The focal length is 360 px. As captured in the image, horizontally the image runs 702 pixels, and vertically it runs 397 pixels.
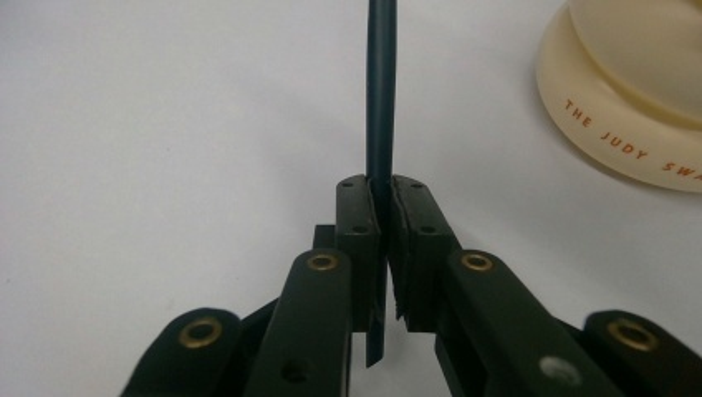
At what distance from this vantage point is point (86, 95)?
188 mm

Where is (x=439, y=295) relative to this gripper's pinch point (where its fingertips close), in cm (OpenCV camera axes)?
(0.9, 1.3, -3.8)

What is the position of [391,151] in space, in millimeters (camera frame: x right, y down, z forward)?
(10, -11, 86)

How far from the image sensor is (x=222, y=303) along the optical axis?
0.132m

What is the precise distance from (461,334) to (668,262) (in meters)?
0.106

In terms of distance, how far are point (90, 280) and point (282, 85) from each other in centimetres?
11.8

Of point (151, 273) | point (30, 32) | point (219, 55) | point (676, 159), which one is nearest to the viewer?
point (676, 159)

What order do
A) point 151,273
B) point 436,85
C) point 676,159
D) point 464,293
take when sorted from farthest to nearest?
1. point 436,85
2. point 151,273
3. point 676,159
4. point 464,293

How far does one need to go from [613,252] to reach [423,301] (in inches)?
3.66

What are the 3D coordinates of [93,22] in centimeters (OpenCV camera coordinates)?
(-15.6, -10.7, 21.7)

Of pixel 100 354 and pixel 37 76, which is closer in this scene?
pixel 100 354

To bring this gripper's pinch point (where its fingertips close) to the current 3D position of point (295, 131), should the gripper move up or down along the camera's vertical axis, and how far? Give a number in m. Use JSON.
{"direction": "up", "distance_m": 0.037}

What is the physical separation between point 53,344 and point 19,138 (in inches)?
4.42

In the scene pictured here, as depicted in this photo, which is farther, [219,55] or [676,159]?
[219,55]

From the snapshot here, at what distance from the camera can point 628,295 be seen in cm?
12.0

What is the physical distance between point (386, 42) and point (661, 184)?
113 mm

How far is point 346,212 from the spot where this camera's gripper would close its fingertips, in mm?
34

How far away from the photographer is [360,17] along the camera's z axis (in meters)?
0.196

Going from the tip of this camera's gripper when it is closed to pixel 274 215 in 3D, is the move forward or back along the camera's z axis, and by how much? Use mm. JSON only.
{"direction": "forward", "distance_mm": 34}

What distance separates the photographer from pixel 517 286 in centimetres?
6.3

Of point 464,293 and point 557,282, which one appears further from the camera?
point 557,282

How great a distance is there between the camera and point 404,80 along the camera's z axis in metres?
0.172

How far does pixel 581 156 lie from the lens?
0.472 feet

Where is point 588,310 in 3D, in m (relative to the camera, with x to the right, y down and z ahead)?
(0.079, 0.037, 0.119)

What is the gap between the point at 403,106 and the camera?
0.165 m

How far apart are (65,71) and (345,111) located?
0.531ft

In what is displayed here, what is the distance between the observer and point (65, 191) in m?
0.161
